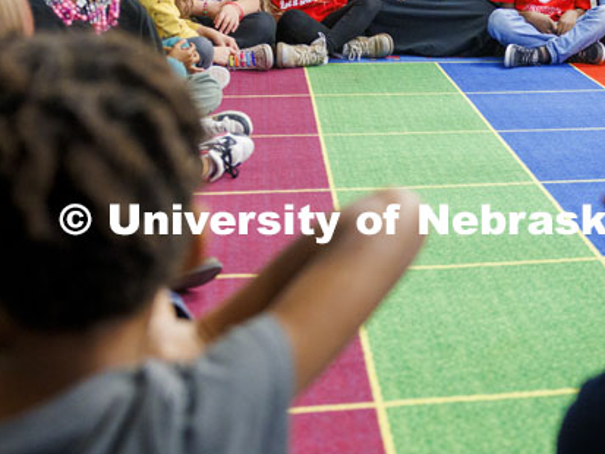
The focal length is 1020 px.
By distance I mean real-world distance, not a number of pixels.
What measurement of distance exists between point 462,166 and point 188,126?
7.92 ft

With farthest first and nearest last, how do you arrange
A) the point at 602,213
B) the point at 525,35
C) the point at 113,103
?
the point at 525,35 > the point at 602,213 > the point at 113,103

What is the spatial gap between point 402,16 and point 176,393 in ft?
14.3

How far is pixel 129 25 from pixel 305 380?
8.18ft

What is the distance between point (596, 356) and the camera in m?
1.93

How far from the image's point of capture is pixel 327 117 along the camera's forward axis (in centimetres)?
374

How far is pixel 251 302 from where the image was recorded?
105 cm

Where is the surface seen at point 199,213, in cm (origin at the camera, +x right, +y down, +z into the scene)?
(-9, -1, 90)

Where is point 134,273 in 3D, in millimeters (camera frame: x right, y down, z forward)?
(-118, 33, 752)

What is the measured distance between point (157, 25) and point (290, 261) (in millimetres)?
3059

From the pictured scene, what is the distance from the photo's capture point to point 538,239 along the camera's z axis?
8.34 feet

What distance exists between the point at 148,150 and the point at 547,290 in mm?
1652

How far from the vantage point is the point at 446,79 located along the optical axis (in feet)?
14.3

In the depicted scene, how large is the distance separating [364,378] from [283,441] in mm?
1174

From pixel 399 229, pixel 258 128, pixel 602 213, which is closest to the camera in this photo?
pixel 399 229

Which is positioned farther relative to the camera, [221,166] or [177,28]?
[177,28]

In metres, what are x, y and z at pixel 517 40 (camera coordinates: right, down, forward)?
(1.01, -0.88, 4.72)

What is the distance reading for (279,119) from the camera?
12.3 feet

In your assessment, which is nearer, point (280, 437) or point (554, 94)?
point (280, 437)

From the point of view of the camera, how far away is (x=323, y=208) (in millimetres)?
2806

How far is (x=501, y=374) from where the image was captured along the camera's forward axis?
6.22 feet

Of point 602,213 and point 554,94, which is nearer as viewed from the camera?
point 602,213

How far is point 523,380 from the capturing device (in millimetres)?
1867
